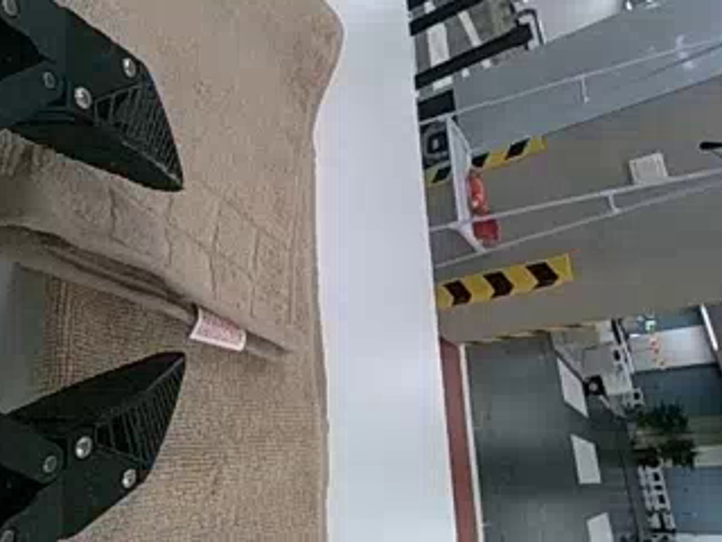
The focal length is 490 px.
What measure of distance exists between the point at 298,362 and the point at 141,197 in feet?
0.416

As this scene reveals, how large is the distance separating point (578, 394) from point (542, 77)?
597.2 centimetres

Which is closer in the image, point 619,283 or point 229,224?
point 229,224

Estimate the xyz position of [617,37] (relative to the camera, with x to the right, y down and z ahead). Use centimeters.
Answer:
(117.0, -106.8, 221.4)

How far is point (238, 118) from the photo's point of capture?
0.269 metres

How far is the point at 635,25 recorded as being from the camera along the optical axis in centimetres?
218.7

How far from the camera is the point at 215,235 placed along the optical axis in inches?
9.29

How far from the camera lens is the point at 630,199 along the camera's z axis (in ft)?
6.407

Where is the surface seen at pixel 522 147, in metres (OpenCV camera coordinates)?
(0.759, -0.579, 2.297)

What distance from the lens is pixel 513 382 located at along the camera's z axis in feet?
13.511

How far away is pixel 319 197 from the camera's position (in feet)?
1.185

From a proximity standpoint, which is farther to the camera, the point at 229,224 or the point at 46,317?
the point at 229,224

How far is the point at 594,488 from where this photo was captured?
628.5 centimetres

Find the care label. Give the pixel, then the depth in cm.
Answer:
(217, 330), 21.9 cm

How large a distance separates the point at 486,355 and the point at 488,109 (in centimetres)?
188.5

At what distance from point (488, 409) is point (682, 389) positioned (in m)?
10.430

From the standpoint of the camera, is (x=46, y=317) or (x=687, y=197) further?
(x=687, y=197)

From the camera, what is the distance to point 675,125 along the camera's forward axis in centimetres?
195.4
